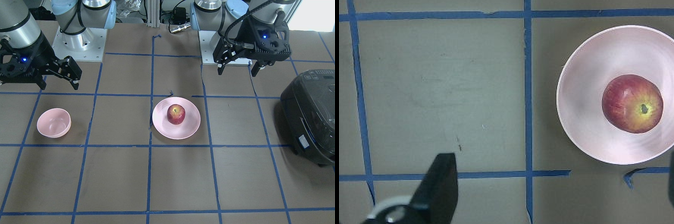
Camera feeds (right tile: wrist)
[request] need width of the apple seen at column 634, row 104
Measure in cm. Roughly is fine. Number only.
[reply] 8
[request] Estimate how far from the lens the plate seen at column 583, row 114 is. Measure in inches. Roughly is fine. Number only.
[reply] 20
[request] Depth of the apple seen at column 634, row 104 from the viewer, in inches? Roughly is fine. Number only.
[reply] 17
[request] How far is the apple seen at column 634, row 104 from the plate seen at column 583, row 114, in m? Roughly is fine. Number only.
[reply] 0.09
